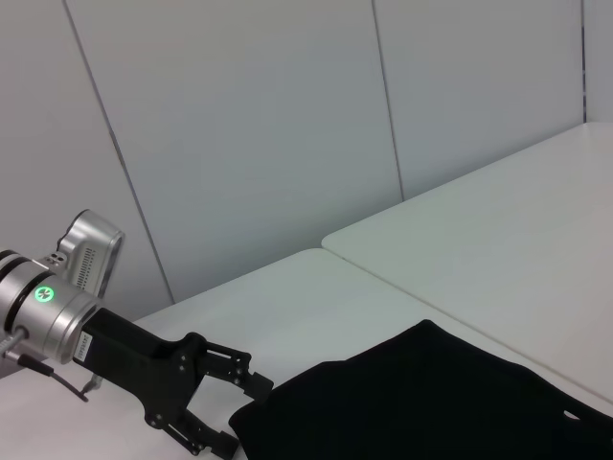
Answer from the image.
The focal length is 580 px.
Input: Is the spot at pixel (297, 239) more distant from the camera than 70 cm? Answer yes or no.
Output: Yes
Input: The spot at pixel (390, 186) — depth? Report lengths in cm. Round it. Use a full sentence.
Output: The spot at pixel (390, 186) has a depth from the camera of 93 cm.
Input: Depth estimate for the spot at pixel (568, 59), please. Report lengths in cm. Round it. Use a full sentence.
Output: Along the camera's viewing axis, the spot at pixel (568, 59) is 101 cm out.
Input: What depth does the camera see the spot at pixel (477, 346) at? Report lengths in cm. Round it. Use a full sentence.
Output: From the viewpoint of this photo, the spot at pixel (477, 346) is 54 cm away.
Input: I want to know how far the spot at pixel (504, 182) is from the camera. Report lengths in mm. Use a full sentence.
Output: From where the picture was taken, the spot at pixel (504, 182) is about 896 mm away.
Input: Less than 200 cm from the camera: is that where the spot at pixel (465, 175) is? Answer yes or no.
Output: Yes
